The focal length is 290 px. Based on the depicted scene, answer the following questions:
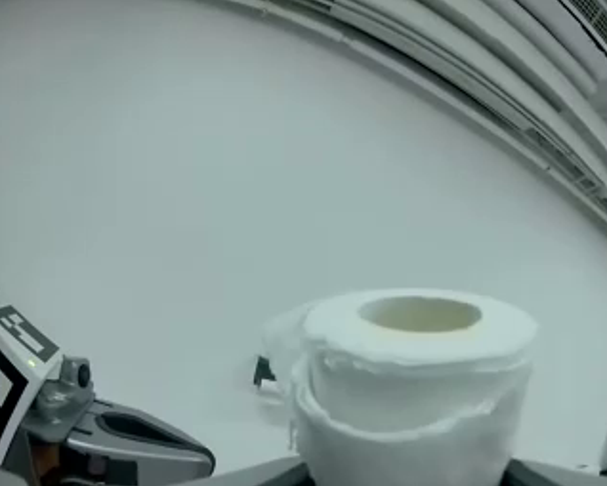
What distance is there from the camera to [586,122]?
1.012 m

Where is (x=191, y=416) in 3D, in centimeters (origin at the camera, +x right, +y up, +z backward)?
(-38.0, -50.1, -82.3)

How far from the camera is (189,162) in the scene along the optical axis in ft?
3.531

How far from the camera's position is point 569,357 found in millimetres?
1126

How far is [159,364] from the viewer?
85.9cm

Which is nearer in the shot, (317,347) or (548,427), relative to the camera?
(317,347)

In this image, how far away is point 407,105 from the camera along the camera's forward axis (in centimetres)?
137.4

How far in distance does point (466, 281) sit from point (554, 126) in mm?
1004

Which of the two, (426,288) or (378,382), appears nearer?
(378,382)

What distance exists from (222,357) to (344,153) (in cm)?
88.6

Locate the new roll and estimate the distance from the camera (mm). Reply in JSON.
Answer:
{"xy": [411, 441], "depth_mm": 50}

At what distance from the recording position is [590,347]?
1.181 metres

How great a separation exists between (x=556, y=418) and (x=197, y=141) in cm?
220.7

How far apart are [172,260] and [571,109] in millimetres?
1819

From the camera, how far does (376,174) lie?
1.214 m

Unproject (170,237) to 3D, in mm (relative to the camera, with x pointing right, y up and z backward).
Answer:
(-427, 30, -984)

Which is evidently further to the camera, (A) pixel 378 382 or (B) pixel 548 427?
(B) pixel 548 427

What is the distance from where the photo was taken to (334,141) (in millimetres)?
1222
